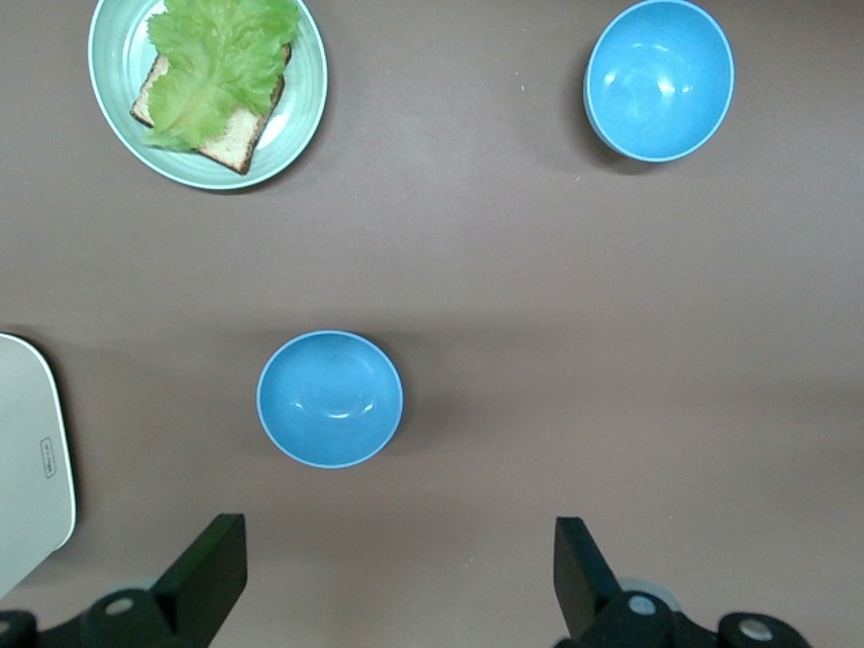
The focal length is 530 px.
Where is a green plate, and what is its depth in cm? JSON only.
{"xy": [305, 101], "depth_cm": 47.1}
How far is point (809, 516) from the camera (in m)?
0.614
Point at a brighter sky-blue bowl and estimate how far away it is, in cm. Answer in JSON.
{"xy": [659, 81], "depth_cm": 49.0}
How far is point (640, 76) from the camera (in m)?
0.489
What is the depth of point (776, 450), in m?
0.592
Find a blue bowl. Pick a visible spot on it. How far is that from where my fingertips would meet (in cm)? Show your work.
Where the fingertips would meet: pixel (403, 527), depth ≈ 16.4 cm
Blue bowl: pixel (330, 398), depth ≈ 52.9 cm
Forward = object depth - fingertip depth = 52.9 - 16.4 = 36.5 cm
Right of the fingertips ≈ -9.7 cm
Down from the fingertips ≈ 0.8 cm
Straight-line distance = √(forward² + right² + down²) = √(36.5² + (-9.7)² + 0.8²) = 37.8 cm
